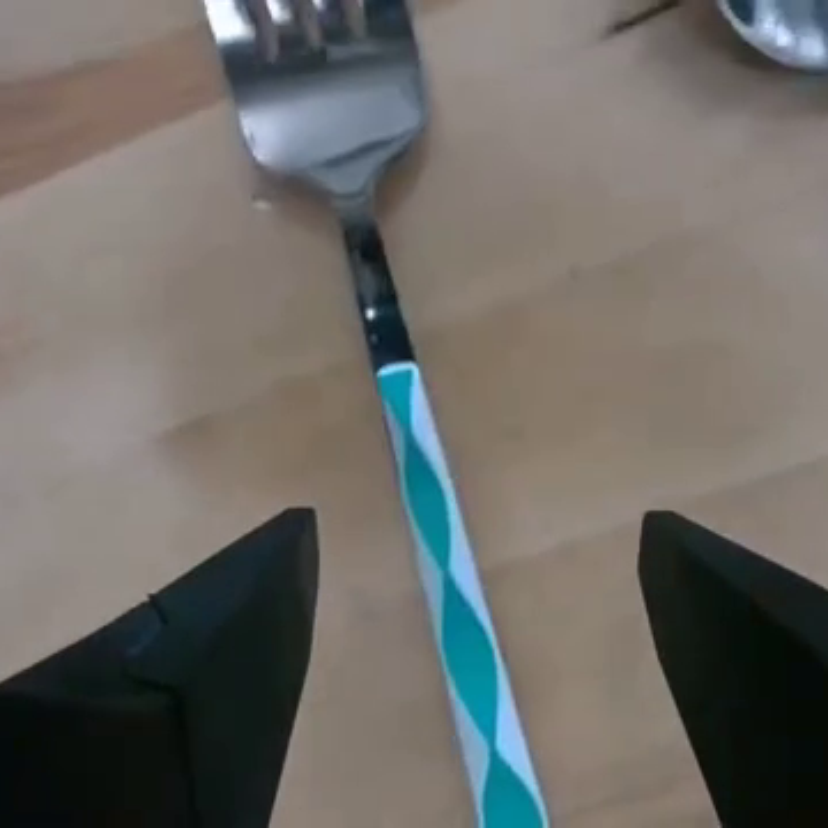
**how far the fork from gripper fingers**
About 8.0cm.

**Lateral offset, tool tip to the teal-handled utensil located at (824, 35)?**
4.9cm right.

**I'm the arm. In my wrist camera, how far is the teal handle located at (481, 702) above or below where I'm pointing?**
4.1cm down.

**Distance of the teal handle located at (481, 702) from the lens?**
About 13.9cm.

